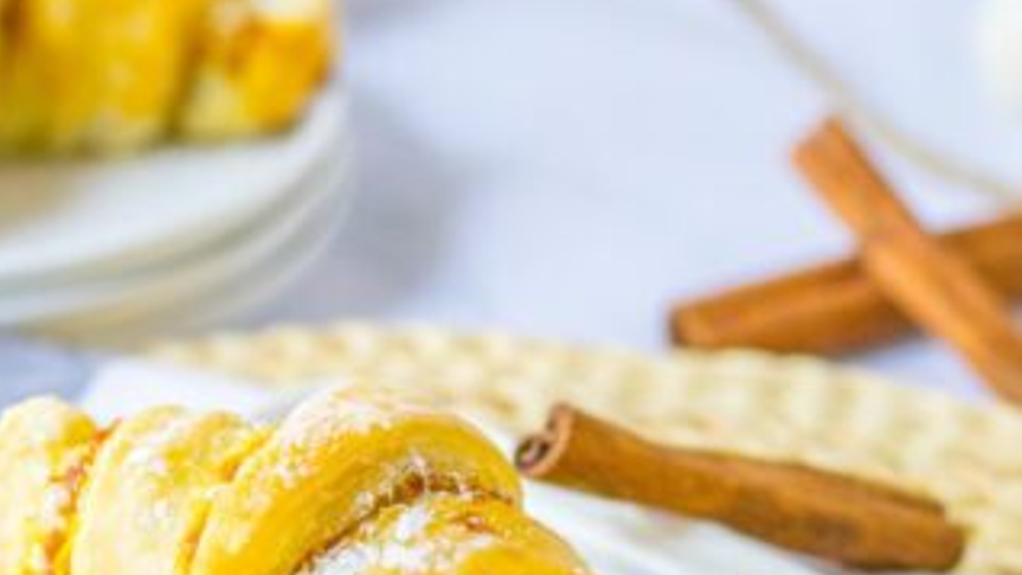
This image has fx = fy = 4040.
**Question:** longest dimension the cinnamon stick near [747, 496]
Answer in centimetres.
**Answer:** approx. 7.3 cm

